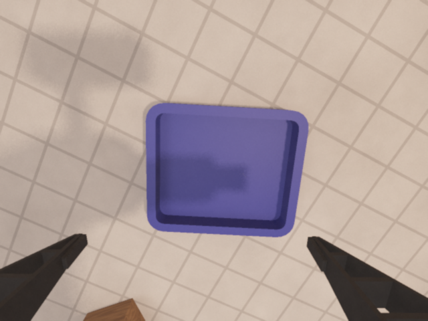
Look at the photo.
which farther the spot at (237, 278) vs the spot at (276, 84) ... the spot at (237, 278)
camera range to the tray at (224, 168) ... 214 mm
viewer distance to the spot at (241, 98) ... 202 mm
